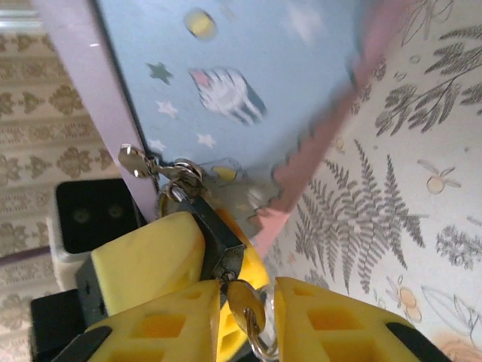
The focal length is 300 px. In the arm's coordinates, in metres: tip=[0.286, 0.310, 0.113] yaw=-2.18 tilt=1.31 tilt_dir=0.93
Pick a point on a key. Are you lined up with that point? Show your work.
Key: at (242, 303)
Going straight down, the gripper lands at: (246, 292)
Offset right in the image ≈ 0.004 m
Offset up in the image ≈ 0.000 m
Image right, in the arm's axes = (cos(yaw), sin(yaw)) = (cos(-2.18), sin(-2.18)) = (-0.572, -0.820)
Image up, in the arm's axes = (-sin(yaw), cos(yaw)) = (0.820, -0.572)
Move = offset right × image right + offset up × image up = 0.004 × (-0.572, -0.820) + 0.000 × (0.820, -0.572) = (-0.002, -0.003) m
Target = tip + move = (0.286, 0.310) + (-0.002, -0.003) = (0.284, 0.307) m
Length of the move = √((-0.002)² + (-0.003)²) = 0.004 m
Lined up (within 0.02 m)? 0.004 < 0.02, so yes
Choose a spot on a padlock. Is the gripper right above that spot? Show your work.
Padlock: at (217, 243)
Going straight down, the gripper lands at: (246, 292)
Offset right in the image ≈ -0.005 m
Offset up in the image ≈ 0.017 m
Image right, in the arm's axes = (cos(yaw), sin(yaw)) = (cos(-2.18), sin(-2.18)) = (-0.572, -0.820)
Image up, in the arm's axes = (-sin(yaw), cos(yaw)) = (0.820, -0.572)
Move = offset right × image right + offset up × image up = -0.005 × (-0.572, -0.820) + 0.017 × (0.820, -0.572) = (0.017, -0.006) m
Target = tip + move = (0.286, 0.310) + (0.017, -0.006) = (0.303, 0.304) m
Length of the move = √(0.017² + (-0.006)²) = 0.018 m
Lined up (within 0.02 m)? 0.018 < 0.02, so yes
